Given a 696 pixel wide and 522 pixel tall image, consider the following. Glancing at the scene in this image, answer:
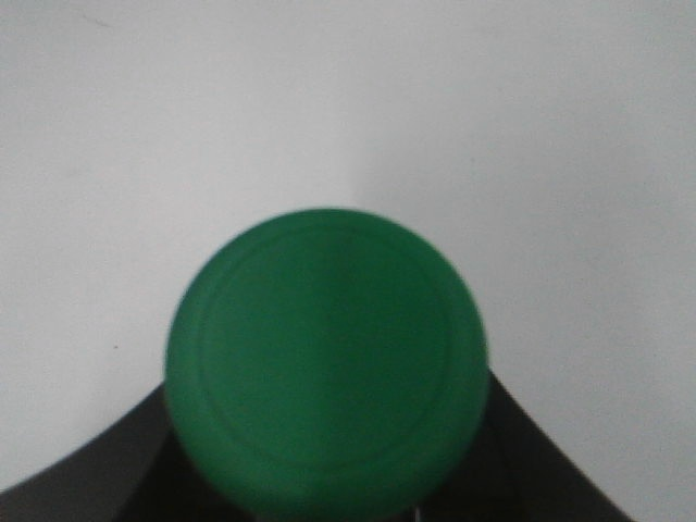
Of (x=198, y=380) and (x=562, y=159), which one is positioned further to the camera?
(x=562, y=159)

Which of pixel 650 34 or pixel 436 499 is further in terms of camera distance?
pixel 650 34

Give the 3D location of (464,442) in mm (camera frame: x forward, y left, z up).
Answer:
(65, -16, -25)

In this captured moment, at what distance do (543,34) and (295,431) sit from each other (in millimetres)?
186

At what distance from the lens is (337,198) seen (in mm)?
163

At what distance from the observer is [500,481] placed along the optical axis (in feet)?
0.235

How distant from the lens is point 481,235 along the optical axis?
16.1 cm

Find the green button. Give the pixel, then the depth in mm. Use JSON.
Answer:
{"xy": [327, 360], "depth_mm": 67}

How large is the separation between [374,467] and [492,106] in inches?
5.98

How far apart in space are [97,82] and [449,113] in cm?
12.3

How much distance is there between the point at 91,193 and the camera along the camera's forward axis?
171 millimetres

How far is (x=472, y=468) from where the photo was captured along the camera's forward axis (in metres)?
0.076

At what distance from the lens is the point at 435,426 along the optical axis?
2.51 inches

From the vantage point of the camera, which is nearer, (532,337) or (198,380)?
(198,380)

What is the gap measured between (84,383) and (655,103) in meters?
0.207

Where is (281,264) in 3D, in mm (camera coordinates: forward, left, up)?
(73, 7, -4)

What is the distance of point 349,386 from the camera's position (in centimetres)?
6.5

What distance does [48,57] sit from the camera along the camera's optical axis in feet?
0.639
